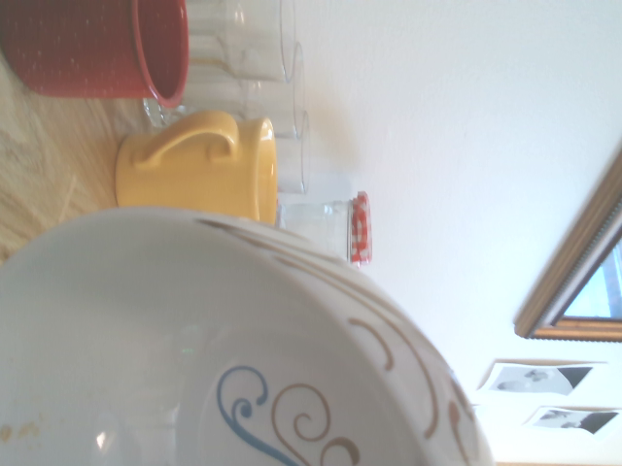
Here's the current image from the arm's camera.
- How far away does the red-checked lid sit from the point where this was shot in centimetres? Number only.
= 63.8
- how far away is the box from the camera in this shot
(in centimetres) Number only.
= Not in frame
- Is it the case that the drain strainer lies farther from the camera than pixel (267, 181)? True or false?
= Drain strainer not visible
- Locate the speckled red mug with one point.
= (83, 49)
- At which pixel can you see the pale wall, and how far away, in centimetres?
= (428, 146), 65.9 centimetres
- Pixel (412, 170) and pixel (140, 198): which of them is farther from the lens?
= pixel (412, 170)
